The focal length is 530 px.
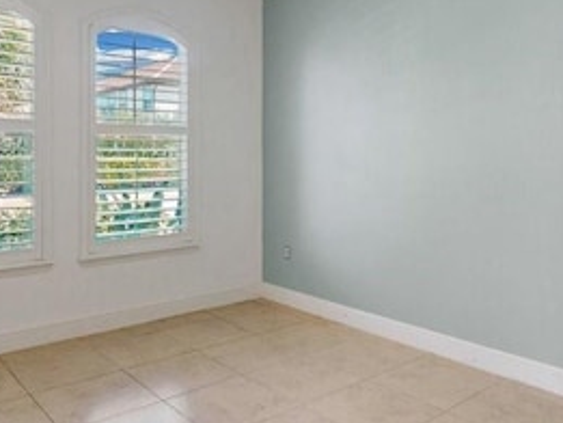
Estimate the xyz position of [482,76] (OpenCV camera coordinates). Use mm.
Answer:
(1195, -815, 3123)

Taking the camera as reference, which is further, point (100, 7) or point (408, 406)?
point (100, 7)

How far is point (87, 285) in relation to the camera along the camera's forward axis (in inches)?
151

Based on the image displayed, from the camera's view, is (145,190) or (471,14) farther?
(145,190)

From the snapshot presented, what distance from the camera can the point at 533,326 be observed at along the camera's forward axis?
120 inches

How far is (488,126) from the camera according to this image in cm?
313

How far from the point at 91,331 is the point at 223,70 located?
227 centimetres

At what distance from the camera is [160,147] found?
4154mm

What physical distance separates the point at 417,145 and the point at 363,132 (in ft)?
1.60

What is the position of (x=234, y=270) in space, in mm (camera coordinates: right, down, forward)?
(-412, 486, 4672)

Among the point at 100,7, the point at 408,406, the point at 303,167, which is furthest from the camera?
the point at 303,167

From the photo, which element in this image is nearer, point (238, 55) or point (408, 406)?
point (408, 406)

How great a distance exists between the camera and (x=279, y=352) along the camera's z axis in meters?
3.55

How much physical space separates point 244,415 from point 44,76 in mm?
2462

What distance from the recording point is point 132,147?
3.99m

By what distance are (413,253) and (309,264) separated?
1013 mm

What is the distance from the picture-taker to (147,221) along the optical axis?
4121 millimetres

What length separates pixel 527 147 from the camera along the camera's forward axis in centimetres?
297

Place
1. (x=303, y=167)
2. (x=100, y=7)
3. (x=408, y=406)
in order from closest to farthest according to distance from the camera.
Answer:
(x=408, y=406) < (x=100, y=7) < (x=303, y=167)

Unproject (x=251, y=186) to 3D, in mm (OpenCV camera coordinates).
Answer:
(-271, -241, 4735)

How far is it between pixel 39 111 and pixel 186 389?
6.58 ft

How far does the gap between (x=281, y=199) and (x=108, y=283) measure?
1.56 m

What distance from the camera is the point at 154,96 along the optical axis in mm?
4067
